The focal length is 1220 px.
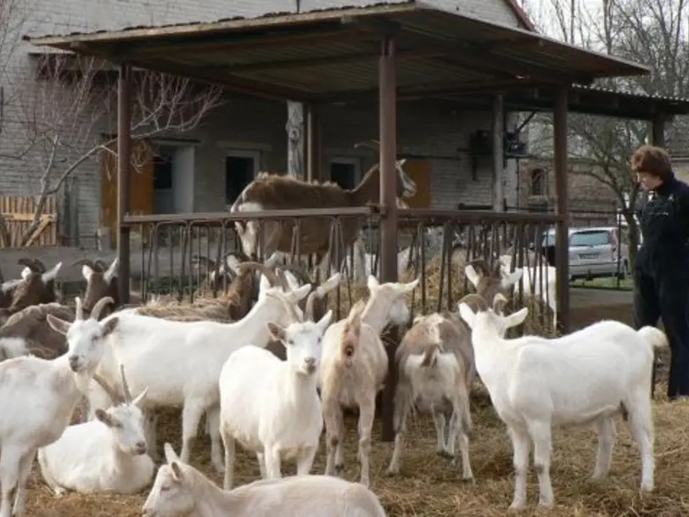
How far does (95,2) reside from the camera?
21312 millimetres

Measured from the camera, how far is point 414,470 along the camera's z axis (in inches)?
328

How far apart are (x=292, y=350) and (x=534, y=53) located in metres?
4.89

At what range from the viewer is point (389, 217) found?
9.55m

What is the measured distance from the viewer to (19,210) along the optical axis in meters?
19.0

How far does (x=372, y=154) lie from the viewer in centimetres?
2428

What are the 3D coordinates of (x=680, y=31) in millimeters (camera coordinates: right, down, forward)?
(11501, -7744, 41688)

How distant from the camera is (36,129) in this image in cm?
1895

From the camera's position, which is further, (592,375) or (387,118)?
(387,118)

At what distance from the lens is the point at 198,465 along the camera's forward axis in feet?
28.4

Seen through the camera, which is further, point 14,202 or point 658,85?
point 658,85

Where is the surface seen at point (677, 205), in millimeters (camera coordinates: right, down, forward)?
(2667, -421, 9766)

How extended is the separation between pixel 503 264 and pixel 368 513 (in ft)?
22.0

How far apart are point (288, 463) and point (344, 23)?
330 cm

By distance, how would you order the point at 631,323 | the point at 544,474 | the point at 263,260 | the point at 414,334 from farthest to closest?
1. the point at 631,323
2. the point at 263,260
3. the point at 414,334
4. the point at 544,474

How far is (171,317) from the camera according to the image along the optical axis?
9562 mm

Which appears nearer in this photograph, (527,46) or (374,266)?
(527,46)

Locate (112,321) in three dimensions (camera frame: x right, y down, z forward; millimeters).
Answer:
(-1516, 410, 7965)

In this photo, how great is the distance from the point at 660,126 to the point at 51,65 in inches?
408

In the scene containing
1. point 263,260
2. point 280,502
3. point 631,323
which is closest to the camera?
point 280,502

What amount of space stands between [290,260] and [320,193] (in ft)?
4.38

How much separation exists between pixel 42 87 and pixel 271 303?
12215 millimetres

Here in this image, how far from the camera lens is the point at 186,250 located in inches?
474
